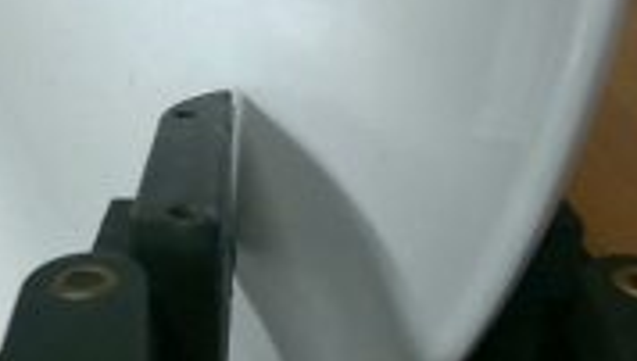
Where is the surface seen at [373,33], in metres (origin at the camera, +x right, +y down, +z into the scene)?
(0.006, -0.016, 0.083)

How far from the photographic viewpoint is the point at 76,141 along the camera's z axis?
14.5cm

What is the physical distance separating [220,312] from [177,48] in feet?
0.182

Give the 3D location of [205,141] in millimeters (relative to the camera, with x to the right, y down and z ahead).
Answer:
(-13, -5, 87)

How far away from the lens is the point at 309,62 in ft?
0.296

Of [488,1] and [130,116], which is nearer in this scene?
[488,1]

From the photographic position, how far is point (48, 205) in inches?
6.12

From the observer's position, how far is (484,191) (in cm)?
7.3

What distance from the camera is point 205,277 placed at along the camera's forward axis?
0.235 ft

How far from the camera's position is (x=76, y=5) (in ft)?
0.470

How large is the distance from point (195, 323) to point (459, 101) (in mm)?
33

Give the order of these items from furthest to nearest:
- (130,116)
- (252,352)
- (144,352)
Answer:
(130,116) > (252,352) > (144,352)

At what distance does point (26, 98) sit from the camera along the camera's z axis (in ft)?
0.523

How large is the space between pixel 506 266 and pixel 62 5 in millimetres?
111

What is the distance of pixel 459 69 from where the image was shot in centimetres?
7.5

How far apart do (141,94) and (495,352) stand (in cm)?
7.3

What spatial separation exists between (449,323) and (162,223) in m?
0.029

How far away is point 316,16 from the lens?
0.292 ft

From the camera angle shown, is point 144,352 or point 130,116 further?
point 130,116

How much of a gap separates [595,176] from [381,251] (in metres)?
0.062

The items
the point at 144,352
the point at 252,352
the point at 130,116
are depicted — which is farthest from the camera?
the point at 130,116

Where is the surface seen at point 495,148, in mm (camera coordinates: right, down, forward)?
(16, -3, 72)

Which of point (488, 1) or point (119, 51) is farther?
point (119, 51)
